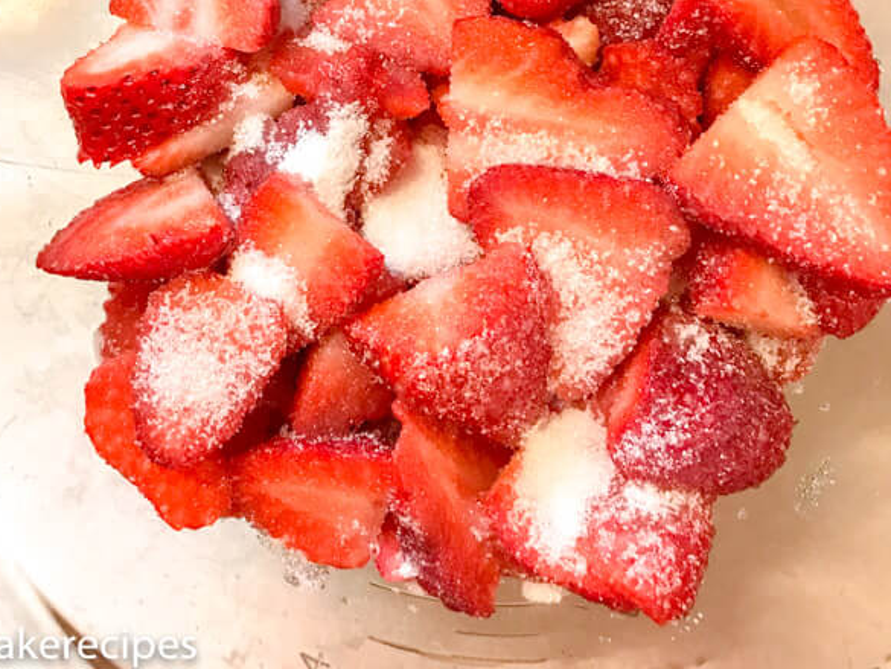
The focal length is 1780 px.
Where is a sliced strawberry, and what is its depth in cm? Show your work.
Pixel: (542, 110)
Endpoints: (451, 86), (680, 147)
Size in the image = sqrt((680 - 451)**2 + (147 - 86)**2) = 237 px
True size ~ 3.6 cm
Distance from the camera = focal length * true size / size in the image = 1780 * 3.6 / 237 = 27.0 cm
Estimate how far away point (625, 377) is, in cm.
26.8
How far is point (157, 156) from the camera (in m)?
0.286
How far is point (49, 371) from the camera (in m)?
0.313
